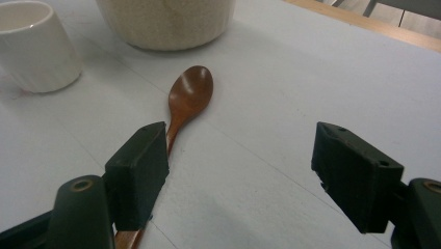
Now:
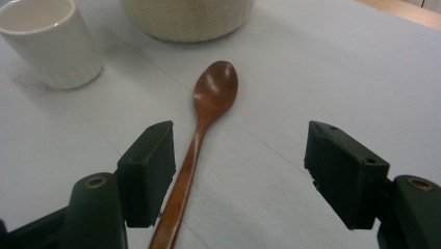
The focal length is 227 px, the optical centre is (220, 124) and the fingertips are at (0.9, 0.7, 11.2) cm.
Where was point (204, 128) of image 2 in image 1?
[177, 127]
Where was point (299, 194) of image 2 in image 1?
[271, 191]
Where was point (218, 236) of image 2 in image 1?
[186, 234]
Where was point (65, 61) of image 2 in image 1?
[39, 63]
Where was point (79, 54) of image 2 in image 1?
[55, 57]
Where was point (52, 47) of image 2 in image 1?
[26, 48]
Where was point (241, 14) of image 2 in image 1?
[218, 24]
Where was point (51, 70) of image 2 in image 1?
[25, 71]
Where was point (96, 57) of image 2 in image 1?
[74, 62]
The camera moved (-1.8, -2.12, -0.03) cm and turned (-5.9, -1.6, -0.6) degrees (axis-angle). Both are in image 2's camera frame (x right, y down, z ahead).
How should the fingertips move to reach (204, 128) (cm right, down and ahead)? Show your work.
Match in image 1: (177, 127)
Lens distortion: small
Corrected for the turn = (177, 127) rotated by (5.9, 1.6, 0.6) degrees = (183, 103)
Parallax in y = 103 - 128 = -25 px
Pixels from centre = 103 - 124 = -21 px
Depth = (focal length * move down - pixels from centre * move ahead) / parallax = (227 * (-2.12) - (-21) * (-0.03)) / (-25) = (-481.24 - 0.63) / (-25) = -481.87 / (-25) = 19.3 cm
Right of the camera = (x - centre x) * depth / focal length = (204 - 220) * 19.3 / 227 = -1.4 cm
Down from the camera = (y - centre y) * depth / focal length = (128 - 124) * 19.3 / 227 = 0.3 cm
From the fingertips = (right, down, depth) - fingertips = (-1.4, 0.3, 19.3) - (0.9, 0.7, 11.2) = (-2.3, -0.4, 8.1) cm
Is that point where the fingertips would close? no
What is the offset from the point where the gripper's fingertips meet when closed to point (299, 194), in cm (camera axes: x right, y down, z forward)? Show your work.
Match in image 1: (271, 191)
Lens distortion: small
Corrected for the turn = (271, 191) rotated by (5.9, 1.6, 0.6) degrees = (276, 167)
Parallax in y = 167 - 194 = -27 px
Pixels from centre = 167 - 124 = 43 px
Depth = (focal length * move down - pixels from centre * move ahead) / parallax = (227 * (-2.12) - 43 * (-0.03)) / (-27) = (-481.24 - (-1.29)) / (-27) = -479.95 / (-27) = 17.8 cm
Right of the camera = (x - centre x) * depth / focal length = (299 - 220) * 17.8 / 227 = 6.2 cm
Down from the camera = (y - centre y) * depth / focal length = (194 - 124) * 17.8 / 227 = 5.5 cm
From the fingertips = (right, down, depth) - fingertips = (6.2, 5.5, 17.8) - (0.9, 0.7, 11.2) = (5.3, 4.8, 6.6) cm
Is that point where the fingertips would close? no
